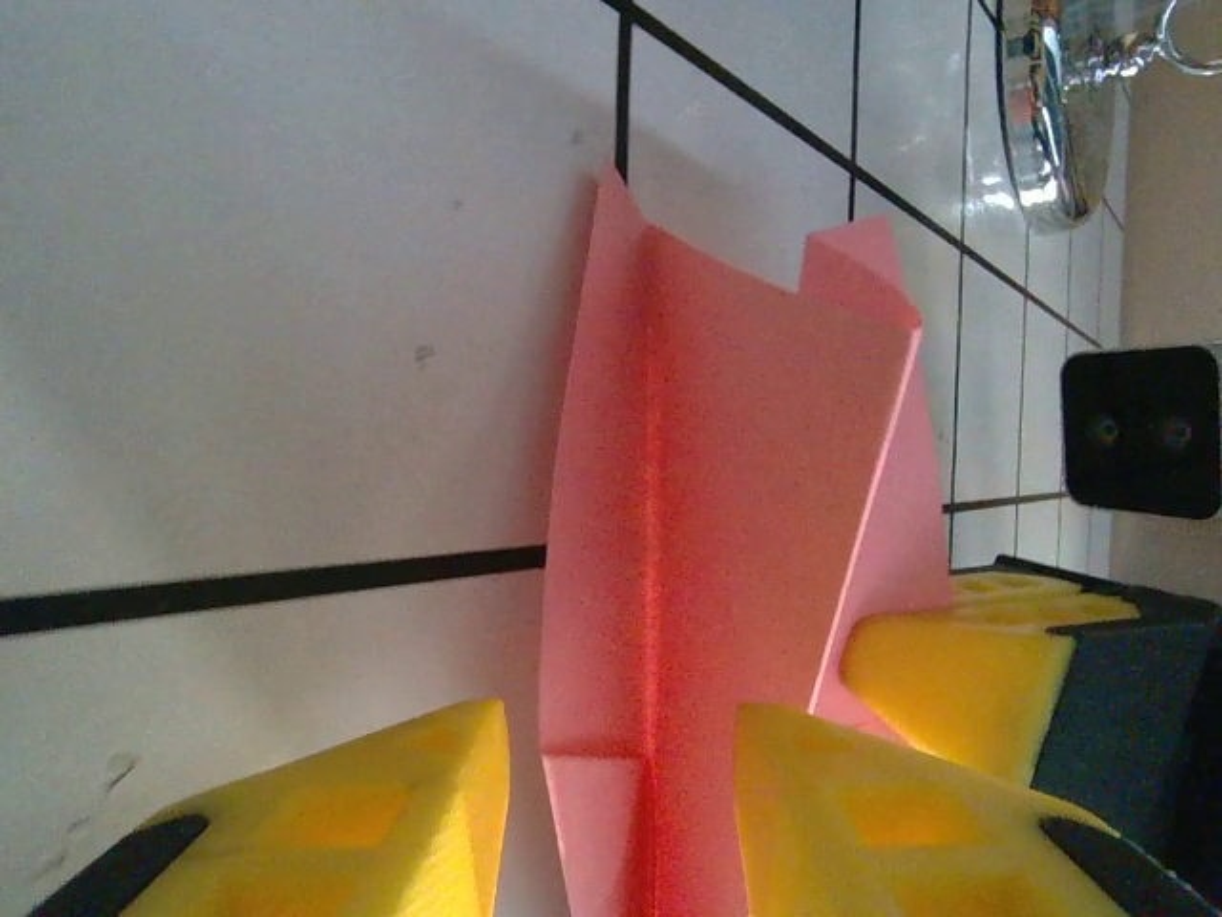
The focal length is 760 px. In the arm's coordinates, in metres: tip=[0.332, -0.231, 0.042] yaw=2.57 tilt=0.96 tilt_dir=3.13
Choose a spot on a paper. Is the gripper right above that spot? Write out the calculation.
Paper: at (736, 405)
Going straight down, the gripper lands at: (454, 686)
Gap right in the picture: about 0.040 m
Gap up in the picture: about 0.043 m
Picture right, in the arm's axes = (cos(yaw), sin(yaw)) = (cos(2.57), sin(2.57)) = (-0.841, 0.541)
Picture up, in the arm's axes = (-sin(yaw), cos(yaw)) = (-0.541, -0.841)
Move = gap right * picture right + gap up * picture up = 0.040 * (-0.841, 0.541) + 0.043 * (-0.541, -0.841) = (-0.057, -0.015) m
Target = tip + move = (0.332, -0.231) + (-0.057, -0.015) = (0.275, -0.246) m
Distance to move = sqrt((-0.057)^2 + (-0.015)^2) = 0.059 m
Lined up (within 0.02 m)? 0.059 >= 0.02, so no
